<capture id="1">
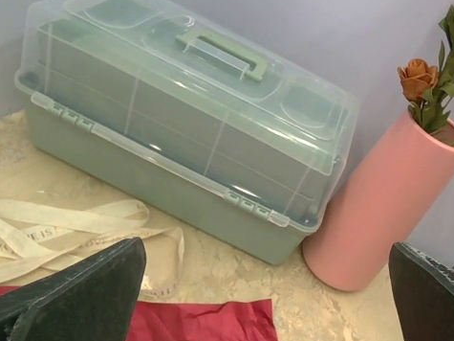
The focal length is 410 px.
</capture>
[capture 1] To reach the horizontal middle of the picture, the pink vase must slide left.
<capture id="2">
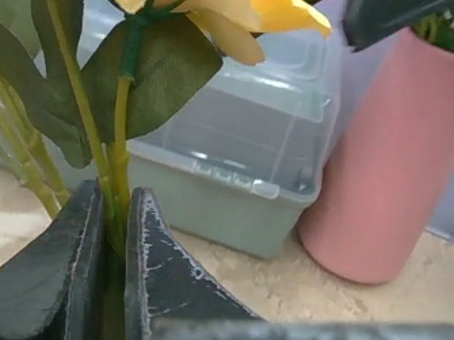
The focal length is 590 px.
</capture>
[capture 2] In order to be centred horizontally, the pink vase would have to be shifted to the left.
